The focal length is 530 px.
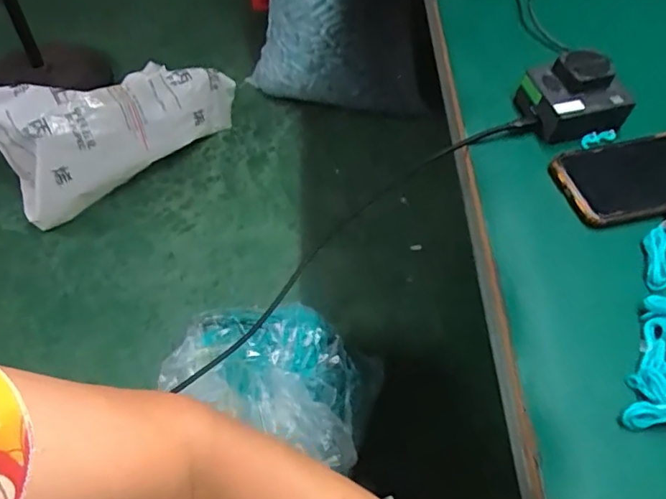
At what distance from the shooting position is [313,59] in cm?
154.5

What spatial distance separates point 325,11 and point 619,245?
45.58 inches

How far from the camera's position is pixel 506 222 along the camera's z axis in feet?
1.57

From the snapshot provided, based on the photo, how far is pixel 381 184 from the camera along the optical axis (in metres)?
1.55

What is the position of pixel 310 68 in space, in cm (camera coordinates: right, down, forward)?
(-7.4, -51.9, 157.6)

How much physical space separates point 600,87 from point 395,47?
3.454 ft

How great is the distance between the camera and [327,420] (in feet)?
2.93

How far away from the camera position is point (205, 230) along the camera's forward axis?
143.0 centimetres

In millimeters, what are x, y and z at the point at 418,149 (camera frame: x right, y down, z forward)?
(228, -271, 1523)

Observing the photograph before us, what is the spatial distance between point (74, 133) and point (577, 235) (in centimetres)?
127.8

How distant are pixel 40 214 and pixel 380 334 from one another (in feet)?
3.38

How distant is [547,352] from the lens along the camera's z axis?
15.56 inches

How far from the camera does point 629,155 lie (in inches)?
20.31

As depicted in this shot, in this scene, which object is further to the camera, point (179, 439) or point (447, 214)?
point (447, 214)

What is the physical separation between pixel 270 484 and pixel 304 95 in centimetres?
149.5

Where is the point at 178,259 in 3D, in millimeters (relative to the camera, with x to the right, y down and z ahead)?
(-420, 28, 1392)

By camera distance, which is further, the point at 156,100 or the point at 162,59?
the point at 162,59

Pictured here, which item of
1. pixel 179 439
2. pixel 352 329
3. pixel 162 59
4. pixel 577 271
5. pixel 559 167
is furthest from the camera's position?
pixel 162 59

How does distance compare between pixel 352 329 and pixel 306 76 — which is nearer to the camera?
pixel 352 329

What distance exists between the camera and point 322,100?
1.64 m

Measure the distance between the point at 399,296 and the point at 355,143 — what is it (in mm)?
526

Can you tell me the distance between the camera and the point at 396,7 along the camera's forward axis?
4.755 ft

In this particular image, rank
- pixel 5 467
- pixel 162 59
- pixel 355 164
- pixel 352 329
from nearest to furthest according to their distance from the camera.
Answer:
pixel 5 467
pixel 352 329
pixel 355 164
pixel 162 59
